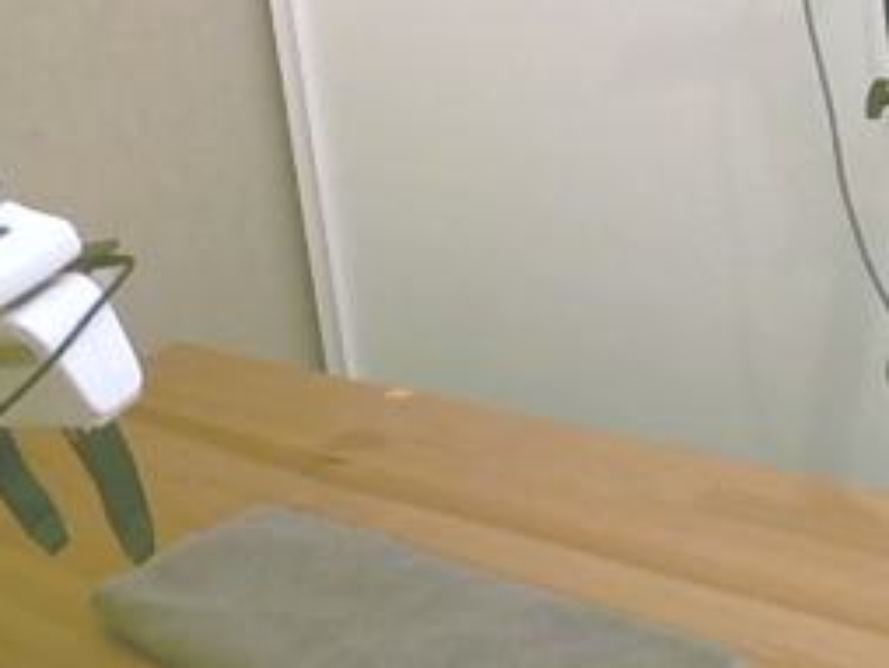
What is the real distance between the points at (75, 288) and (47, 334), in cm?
3.1
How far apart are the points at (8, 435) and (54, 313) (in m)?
0.156
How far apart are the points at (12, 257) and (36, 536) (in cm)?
21.3
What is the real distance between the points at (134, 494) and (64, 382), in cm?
9.3
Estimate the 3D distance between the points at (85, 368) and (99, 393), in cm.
1.5
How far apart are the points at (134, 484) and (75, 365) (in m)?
0.104
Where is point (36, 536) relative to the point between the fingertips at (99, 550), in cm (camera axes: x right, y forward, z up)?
-4.0, 1.6, 0.4
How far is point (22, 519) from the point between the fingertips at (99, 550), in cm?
5.3
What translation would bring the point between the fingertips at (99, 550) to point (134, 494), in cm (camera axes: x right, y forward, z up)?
2.8, -4.3, 4.2
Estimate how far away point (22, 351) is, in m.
0.717
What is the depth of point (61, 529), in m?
0.830
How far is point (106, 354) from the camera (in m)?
0.699
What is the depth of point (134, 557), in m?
0.760
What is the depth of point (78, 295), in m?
0.701
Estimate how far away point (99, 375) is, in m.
0.695
